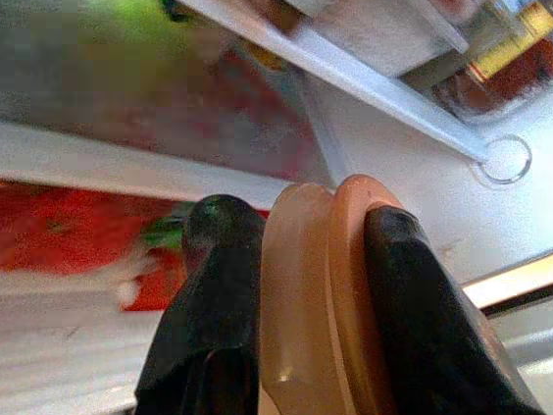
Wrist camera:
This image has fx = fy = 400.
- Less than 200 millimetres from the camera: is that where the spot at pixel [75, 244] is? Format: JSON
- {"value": false}
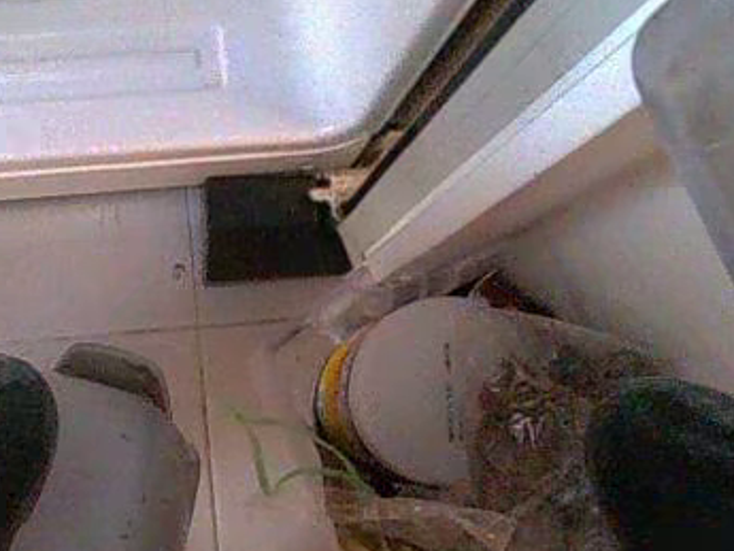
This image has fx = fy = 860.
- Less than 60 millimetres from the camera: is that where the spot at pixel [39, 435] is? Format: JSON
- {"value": false}
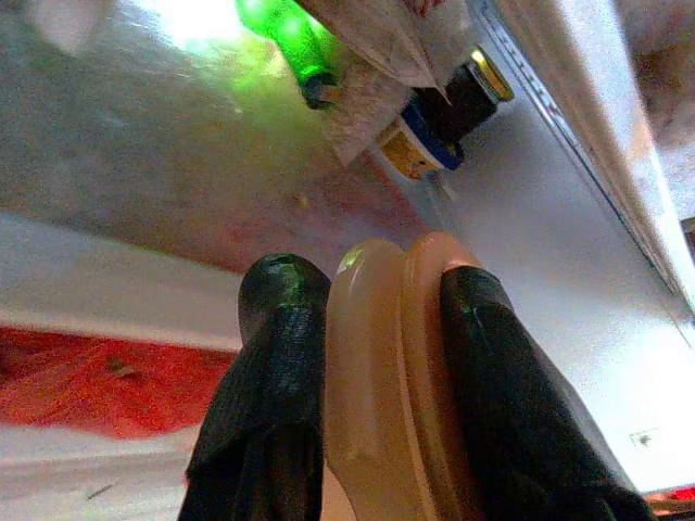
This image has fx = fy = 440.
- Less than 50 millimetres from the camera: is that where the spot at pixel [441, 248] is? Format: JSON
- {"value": false}
